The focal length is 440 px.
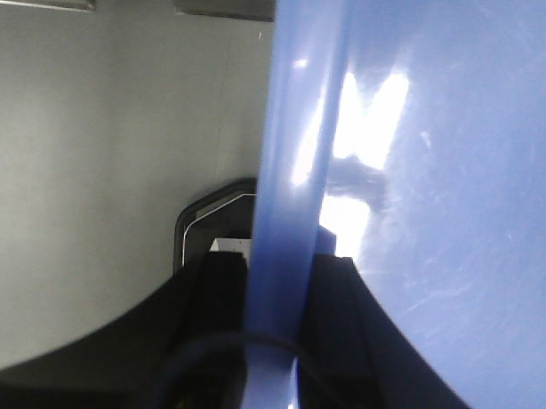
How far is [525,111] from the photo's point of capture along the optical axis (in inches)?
6.26

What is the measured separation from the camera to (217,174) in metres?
1.01

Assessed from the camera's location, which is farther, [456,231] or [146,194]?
[146,194]

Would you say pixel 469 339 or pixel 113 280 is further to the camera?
pixel 113 280

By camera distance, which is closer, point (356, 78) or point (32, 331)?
point (356, 78)

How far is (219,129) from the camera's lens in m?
0.98

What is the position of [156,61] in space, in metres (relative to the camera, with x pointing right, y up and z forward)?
(-0.258, 0.318, 0.958)

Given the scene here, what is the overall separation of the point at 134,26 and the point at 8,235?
61.3cm

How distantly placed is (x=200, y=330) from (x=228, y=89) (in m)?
0.98

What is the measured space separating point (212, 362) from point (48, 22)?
132.6cm

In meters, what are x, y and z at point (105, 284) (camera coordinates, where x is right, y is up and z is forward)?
(-0.386, -0.183, 1.011)

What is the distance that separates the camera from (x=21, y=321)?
116.8cm

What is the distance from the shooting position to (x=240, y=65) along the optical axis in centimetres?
114.8

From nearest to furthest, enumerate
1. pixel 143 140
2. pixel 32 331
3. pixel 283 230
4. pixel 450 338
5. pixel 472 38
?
pixel 283 230, pixel 472 38, pixel 450 338, pixel 143 140, pixel 32 331

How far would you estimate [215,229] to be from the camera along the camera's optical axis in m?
1.09

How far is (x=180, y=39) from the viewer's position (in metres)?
1.09

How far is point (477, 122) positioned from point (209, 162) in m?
0.84

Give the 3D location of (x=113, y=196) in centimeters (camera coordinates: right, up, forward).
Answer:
(-32.8, 1.8, 89.4)

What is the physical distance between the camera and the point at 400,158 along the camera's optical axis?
0.14m

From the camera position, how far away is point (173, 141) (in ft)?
2.98

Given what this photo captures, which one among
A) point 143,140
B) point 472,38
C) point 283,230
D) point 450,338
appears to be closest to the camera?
point 283,230

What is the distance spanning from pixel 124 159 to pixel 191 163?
0.14 metres

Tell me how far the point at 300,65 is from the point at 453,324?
0.14 metres
